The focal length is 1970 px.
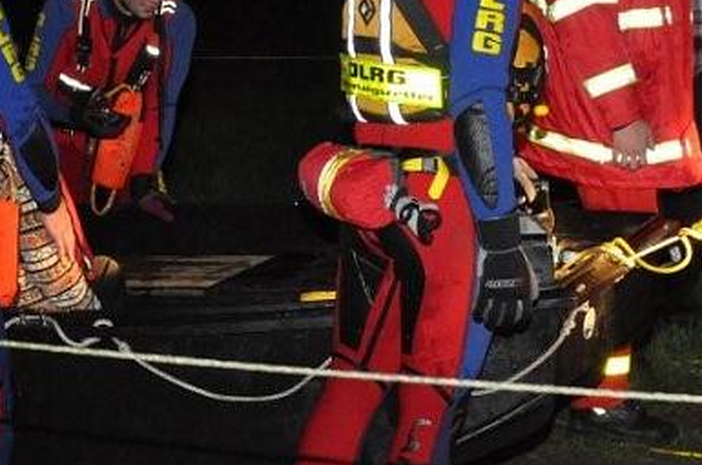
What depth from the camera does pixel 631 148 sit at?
242 inches

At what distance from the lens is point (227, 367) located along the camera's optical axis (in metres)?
4.77

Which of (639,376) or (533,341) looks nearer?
(533,341)

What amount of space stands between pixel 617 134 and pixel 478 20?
1567 mm

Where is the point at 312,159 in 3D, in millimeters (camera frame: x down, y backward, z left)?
(-183, -4954, 96)

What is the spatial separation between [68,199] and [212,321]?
0.79 metres

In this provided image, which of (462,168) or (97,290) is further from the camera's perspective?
(97,290)

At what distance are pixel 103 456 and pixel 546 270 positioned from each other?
50.6 inches

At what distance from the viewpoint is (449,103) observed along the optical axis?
4747mm

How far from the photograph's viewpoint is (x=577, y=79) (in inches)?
243

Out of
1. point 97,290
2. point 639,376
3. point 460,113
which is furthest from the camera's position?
point 639,376

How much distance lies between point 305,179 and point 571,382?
909 mm

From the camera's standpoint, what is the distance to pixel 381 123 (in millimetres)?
4911

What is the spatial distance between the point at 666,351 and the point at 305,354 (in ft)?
10.6

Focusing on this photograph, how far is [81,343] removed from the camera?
17.2 ft

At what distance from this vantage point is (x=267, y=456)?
522 cm

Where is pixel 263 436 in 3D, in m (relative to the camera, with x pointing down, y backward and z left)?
(0.54, -5.22, 0.23)

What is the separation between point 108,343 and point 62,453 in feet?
1.19

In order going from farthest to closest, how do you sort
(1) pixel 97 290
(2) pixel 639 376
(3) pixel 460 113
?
(2) pixel 639 376, (1) pixel 97 290, (3) pixel 460 113

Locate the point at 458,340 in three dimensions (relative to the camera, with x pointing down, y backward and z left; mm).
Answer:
(262, -4846, -262)

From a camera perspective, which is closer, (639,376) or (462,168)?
(462,168)

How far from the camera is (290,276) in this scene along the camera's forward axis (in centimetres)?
655

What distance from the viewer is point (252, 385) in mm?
5175
